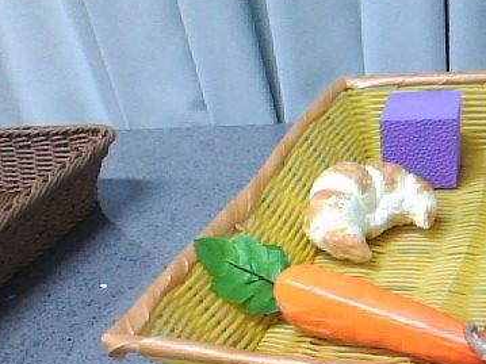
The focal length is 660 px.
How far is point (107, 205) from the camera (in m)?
0.638
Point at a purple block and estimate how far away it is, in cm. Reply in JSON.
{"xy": [420, 122], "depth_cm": 50.7}
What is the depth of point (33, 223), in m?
0.526
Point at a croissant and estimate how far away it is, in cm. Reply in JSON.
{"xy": [358, 200], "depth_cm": 46.7}
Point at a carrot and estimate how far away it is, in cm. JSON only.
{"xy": [339, 306], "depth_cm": 37.4}
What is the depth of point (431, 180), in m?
0.534
